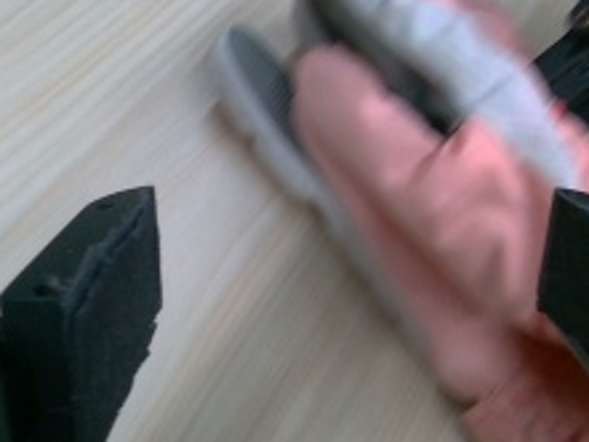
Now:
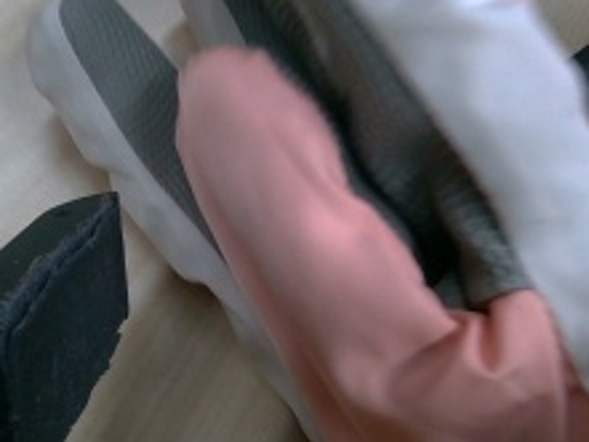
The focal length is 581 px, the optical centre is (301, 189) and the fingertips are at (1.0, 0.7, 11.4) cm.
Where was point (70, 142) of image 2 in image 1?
[228, 120]
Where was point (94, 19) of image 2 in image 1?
[246, 46]
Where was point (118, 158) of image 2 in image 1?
[259, 125]
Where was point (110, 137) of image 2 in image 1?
[255, 112]
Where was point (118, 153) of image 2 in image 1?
[259, 122]
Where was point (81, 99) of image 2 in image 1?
[238, 92]
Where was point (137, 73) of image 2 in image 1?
[270, 73]
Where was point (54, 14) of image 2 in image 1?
[223, 43]
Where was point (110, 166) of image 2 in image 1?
[255, 132]
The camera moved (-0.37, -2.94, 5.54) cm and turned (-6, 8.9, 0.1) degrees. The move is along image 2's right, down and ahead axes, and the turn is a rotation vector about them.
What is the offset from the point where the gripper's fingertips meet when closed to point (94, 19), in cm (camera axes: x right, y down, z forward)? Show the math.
Match in image 1: (246, 46)
Lens distortion: small
Corrected for the turn = (246, 46) rotated by (6, -8.9, -0.1) degrees = (149, -25)
Shift in x = 149 - 94 = 55 px
Pixels from centre = 149 - 301 = -152 px
Depth = (focal length · move right - pixels from centre · move ahead) / shift = (581 · (-0.37) - (-152) · 5.54) / 55 = (-214.97 - (-842.08)) / 55 = 627.11 / 55 = 11.4 cm
Right of the camera = (x - centre x) · depth / focal length = (94 - 301) · 11.4 / 581 = -4.1 cm
Down from the camera = (y - centre y) · depth / focal length = (19 - 189) · 11.4 / 581 = -3.3 cm
From the fingertips = (right, down, depth) - fingertips = (-4.1, -3.3, 11.4) - (1.0, 0.7, 11.4) = (-5.1, -4.0, 0.0) cm
If I closed now, would that point be between the fingertips? no
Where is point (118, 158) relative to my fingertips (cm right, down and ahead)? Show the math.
Match in image 1: (259, 125)
Lens distortion: small
Corrected for the turn = (259, 125) rotated by (6, -8.9, -0.1) degrees = (165, 60)
Shift in y = 60 - 158 = -98 px
Pixels from centre = 60 - 189 = -129 px
Depth = (focal length · move down - pixels from centre · move ahead) / shift = (581 · (-2.94) - (-129) · 5.54) / (-98) = (-1708.14 - (-714.66)) / (-98) = -993.48 / (-98) = 10.1 cm
Right of the camera = (x - centre x) · depth / focal length = (118 - 301) · 10.1 / 581 = -3.2 cm
Down from the camera = (y - centre y) · depth / focal length = (158 - 189) · 10.1 / 581 = -0.5 cm
From the fingertips = (right, down, depth) - fingertips = (-3.2, -0.5, 10.1) - (1.0, 0.7, 11.4) = (-4.2, -1.2, -1.3) cm
If I closed now, would that point be between the fingertips? maybe
